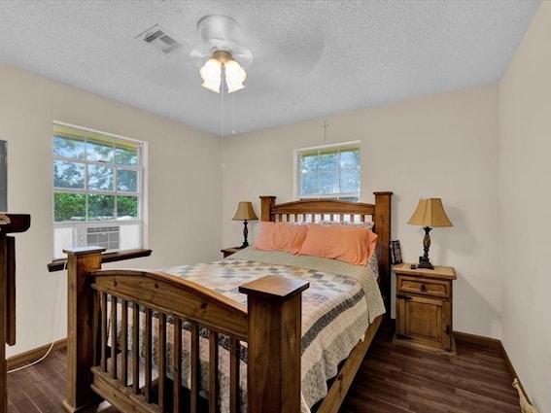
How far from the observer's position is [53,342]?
2.50m

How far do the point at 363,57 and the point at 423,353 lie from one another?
2.49 meters

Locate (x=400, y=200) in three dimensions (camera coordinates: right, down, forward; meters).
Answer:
(1.34, -0.06, 2.97)

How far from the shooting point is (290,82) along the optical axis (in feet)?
8.28

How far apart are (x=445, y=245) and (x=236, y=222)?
8.94ft

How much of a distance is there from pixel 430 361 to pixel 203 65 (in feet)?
9.53

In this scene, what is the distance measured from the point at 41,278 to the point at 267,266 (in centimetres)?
197

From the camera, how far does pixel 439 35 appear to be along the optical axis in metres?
1.85

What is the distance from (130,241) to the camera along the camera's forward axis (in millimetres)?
3250

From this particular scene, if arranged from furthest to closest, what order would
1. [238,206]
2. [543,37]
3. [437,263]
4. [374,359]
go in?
[238,206] > [437,263] > [374,359] > [543,37]

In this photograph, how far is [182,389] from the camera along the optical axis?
136 cm

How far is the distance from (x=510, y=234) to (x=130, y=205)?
370 cm

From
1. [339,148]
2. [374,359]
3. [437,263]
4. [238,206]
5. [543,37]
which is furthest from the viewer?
[238,206]

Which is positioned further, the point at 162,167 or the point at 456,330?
the point at 162,167

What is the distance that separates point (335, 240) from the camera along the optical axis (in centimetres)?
269

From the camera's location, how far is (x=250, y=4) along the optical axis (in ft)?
5.18

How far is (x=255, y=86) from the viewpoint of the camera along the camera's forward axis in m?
2.63

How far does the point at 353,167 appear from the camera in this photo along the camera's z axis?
3348mm

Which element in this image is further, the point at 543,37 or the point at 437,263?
the point at 437,263

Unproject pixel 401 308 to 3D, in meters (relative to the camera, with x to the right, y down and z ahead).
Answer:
(1.18, 0.95, 2.59)

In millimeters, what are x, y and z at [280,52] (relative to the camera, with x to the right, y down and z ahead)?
(36, -1126, 2044)

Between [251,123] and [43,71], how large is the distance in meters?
2.13
